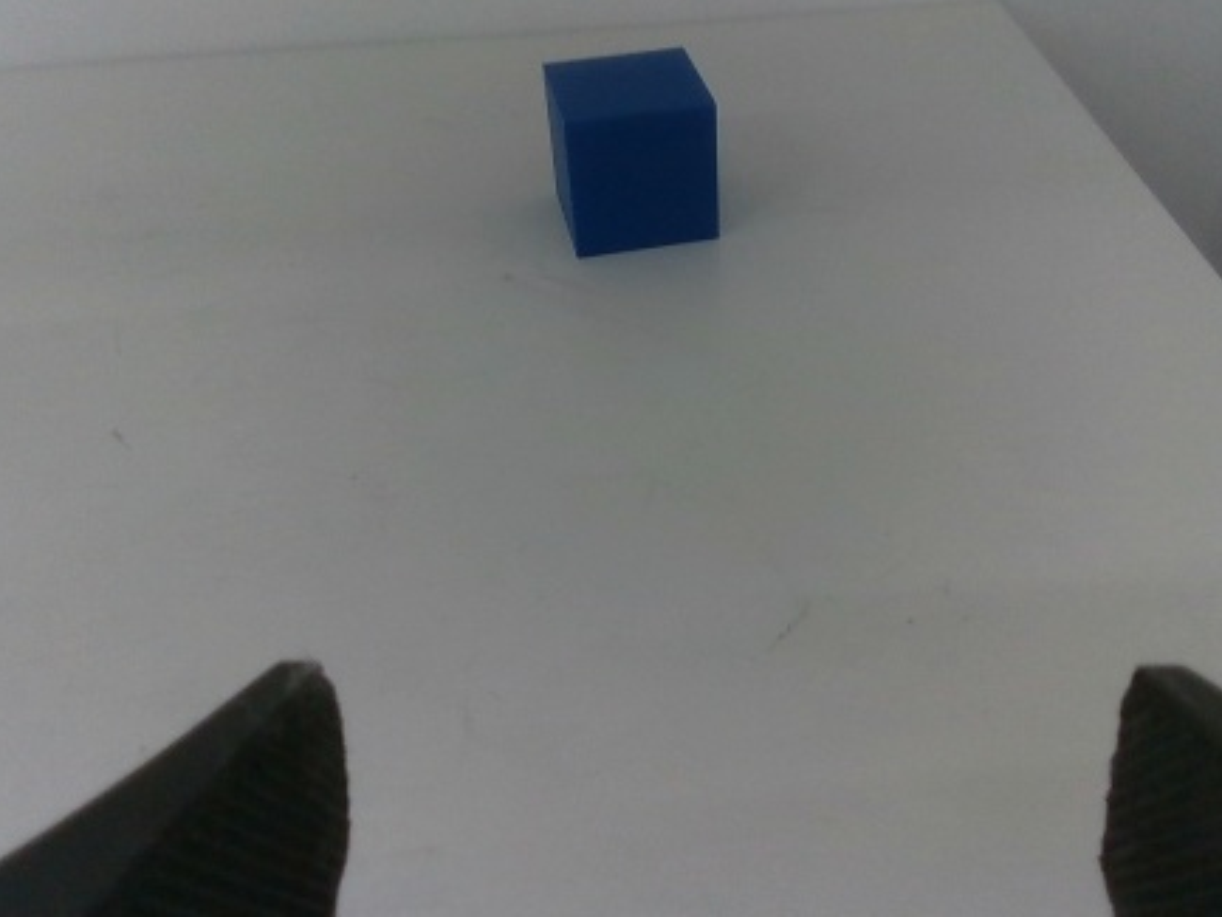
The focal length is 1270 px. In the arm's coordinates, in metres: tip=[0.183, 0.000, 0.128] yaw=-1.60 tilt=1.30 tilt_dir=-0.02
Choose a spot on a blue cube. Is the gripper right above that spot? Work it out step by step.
Blue cube: at (636, 156)
Where the gripper would land: below the image
Error right in the image ~ -0.018 m
Error up in the image ~ 0.318 m
Image right, in the arm's axes = (cos(yaw), sin(yaw)) = (cos(-1.60), sin(-1.60)) = (-0.029, -1.000)
Image up, in the arm's axes = (-sin(yaw), cos(yaw)) = (1.000, -0.029)
Move = error right * image right + error up * image up = -0.018 * (-0.029, -1.000) + 0.318 * (1.000, -0.029) = (0.319, 0.009) m
New position = tip + move = (0.183, 0.000) + (0.319, 0.009) = (0.502, 0.009) m
Distance to move = sqrt(0.319**2 + 0.009**2) = 0.319 m
Lined up (within 0.02 m)? 0.319 >= 0.02, so no
